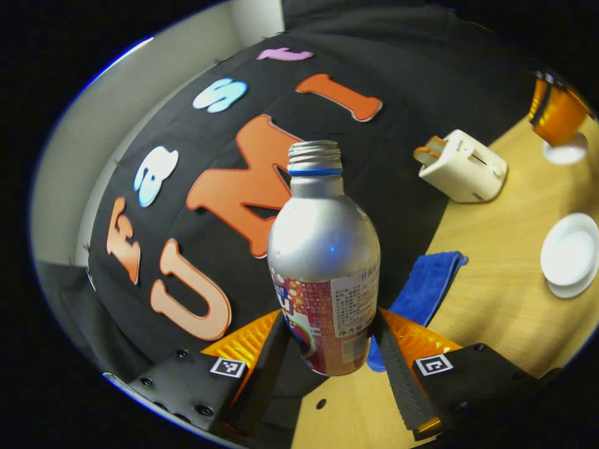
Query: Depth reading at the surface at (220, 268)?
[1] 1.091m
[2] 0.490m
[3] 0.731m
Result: [2]
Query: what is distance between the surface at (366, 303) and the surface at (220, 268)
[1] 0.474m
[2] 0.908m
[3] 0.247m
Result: [1]
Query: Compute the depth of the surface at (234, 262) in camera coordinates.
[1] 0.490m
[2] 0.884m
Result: [1]
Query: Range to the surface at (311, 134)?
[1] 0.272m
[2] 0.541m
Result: [2]
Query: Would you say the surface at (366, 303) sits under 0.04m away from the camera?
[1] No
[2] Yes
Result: [1]
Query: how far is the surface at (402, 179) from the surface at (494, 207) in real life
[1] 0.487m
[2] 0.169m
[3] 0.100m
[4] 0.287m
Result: [4]
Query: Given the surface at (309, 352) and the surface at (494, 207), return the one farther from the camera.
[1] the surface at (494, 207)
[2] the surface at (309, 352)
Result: [1]
